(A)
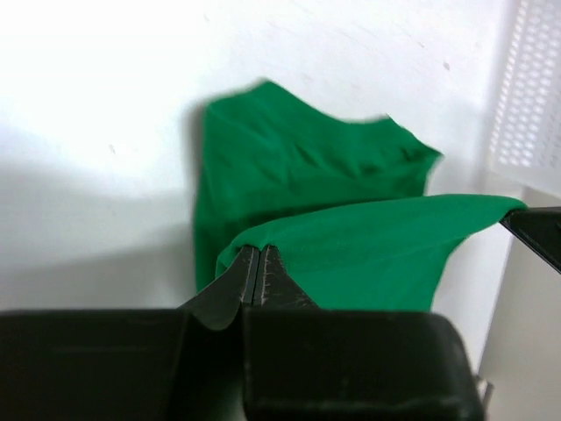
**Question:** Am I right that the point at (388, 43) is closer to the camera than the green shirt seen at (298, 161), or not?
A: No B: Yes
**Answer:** A

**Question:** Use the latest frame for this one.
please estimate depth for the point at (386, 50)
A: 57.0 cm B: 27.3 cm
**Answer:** B

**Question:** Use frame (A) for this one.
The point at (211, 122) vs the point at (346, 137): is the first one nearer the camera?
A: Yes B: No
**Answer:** A

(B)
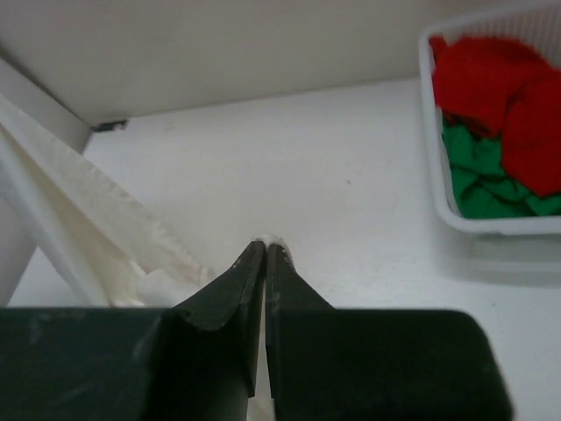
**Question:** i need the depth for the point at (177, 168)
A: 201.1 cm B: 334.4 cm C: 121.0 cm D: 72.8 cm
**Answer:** D

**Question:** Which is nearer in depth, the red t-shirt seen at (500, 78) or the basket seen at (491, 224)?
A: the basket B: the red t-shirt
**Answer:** A

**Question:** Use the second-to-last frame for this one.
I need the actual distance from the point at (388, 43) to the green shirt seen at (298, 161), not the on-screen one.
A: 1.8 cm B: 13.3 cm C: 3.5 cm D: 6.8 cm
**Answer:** B

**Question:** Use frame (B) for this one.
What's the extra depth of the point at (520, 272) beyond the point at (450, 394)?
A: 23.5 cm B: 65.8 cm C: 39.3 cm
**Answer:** C

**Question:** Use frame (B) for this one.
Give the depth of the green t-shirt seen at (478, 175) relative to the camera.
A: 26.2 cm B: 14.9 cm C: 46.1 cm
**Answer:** C

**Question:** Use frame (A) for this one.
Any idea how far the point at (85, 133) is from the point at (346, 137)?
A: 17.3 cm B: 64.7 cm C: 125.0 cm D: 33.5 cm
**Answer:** A

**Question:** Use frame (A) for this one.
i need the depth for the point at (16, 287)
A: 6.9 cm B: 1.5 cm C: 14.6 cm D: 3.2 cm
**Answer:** C

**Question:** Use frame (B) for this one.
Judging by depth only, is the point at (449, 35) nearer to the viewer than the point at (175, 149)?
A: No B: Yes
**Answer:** B

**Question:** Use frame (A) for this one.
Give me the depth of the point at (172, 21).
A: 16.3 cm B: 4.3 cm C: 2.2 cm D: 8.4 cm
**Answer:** A

